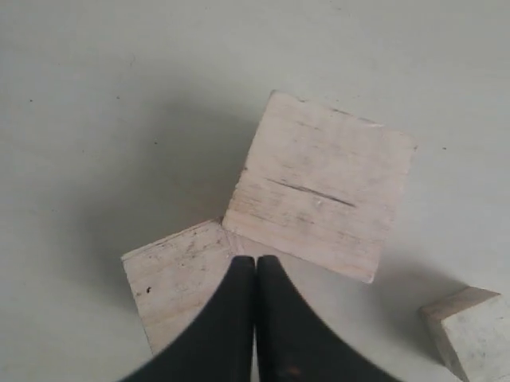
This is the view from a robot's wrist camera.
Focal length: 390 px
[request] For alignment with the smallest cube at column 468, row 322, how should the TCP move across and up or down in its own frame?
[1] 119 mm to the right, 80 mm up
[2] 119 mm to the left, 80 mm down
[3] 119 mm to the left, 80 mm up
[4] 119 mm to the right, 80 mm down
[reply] 4
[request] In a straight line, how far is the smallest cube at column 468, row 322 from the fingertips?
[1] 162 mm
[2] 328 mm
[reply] 1
